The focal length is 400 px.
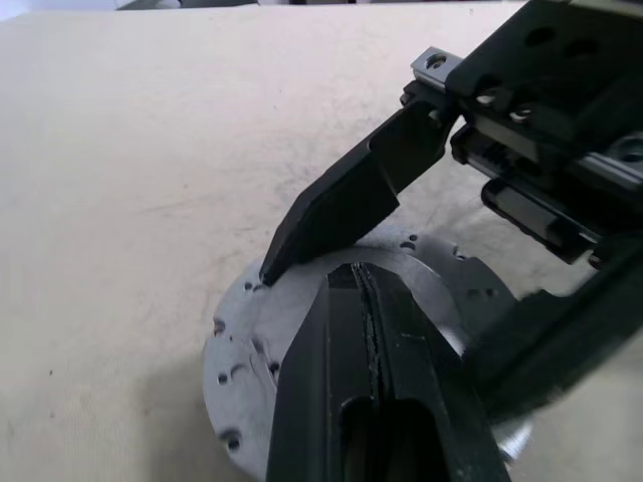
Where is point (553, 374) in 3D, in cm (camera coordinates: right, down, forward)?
(4.2, 2.4, 7.1)

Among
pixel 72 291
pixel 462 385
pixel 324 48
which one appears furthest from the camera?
pixel 324 48

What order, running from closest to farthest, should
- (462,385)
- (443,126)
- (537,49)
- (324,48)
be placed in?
(462,385), (537,49), (443,126), (324,48)

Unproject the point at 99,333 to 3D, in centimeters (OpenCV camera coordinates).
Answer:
(-8.9, 3.7, 15.8)

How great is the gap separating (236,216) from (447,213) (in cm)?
10.6

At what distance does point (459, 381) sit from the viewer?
6.5 cm

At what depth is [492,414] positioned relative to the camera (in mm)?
75

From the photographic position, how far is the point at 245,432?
0.327ft

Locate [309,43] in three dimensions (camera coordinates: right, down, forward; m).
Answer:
(-0.009, -0.180, 0.355)

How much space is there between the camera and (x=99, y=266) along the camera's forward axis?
0.603 feet

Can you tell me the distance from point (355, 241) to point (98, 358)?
4.26 inches

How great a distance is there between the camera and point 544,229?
0.346 ft

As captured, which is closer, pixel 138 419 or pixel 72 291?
pixel 138 419

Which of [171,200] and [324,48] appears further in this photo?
[324,48]

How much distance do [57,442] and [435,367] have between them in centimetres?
13.3

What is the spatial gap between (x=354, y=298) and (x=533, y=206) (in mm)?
63

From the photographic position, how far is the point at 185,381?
0.14 m

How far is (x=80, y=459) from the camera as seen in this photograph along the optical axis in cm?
12.6

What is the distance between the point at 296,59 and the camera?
0.33 metres

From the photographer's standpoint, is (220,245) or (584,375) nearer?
(584,375)

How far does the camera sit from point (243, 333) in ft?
0.39

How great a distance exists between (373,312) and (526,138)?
0.179 feet

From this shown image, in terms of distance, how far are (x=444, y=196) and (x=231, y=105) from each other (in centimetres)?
17.0
